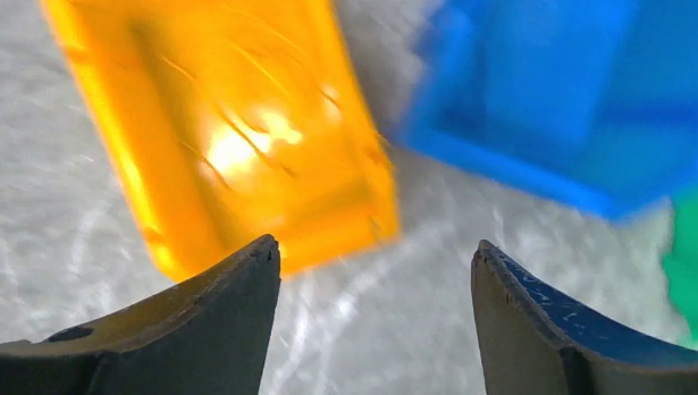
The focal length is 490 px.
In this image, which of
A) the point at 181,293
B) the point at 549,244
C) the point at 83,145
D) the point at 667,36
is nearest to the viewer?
the point at 181,293

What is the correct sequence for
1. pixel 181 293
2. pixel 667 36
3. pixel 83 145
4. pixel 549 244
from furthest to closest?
pixel 549 244 > pixel 83 145 > pixel 667 36 > pixel 181 293

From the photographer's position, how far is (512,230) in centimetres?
33.6

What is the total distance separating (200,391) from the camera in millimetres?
91

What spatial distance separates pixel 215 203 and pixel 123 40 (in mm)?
105

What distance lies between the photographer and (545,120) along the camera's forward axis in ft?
1.06

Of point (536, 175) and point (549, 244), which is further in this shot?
point (549, 244)

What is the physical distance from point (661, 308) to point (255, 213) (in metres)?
0.31

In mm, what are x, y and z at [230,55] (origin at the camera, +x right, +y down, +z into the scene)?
(-71, -87, 303)

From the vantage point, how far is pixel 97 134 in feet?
1.01

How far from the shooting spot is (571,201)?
280mm

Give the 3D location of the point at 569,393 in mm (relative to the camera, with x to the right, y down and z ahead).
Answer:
(30, 26, 63)

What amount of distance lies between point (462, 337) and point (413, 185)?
11.6cm

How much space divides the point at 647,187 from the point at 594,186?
0.05 meters

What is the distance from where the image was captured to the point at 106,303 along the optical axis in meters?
0.32

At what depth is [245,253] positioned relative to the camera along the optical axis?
126 mm

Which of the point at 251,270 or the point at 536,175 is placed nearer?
the point at 251,270

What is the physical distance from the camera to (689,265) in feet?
1.05

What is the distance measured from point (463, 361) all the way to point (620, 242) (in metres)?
0.14

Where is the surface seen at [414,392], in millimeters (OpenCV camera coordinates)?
(48, 139, 349)

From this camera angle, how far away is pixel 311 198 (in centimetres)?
32.2

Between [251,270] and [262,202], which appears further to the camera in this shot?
[262,202]

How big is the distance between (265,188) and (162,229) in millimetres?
87
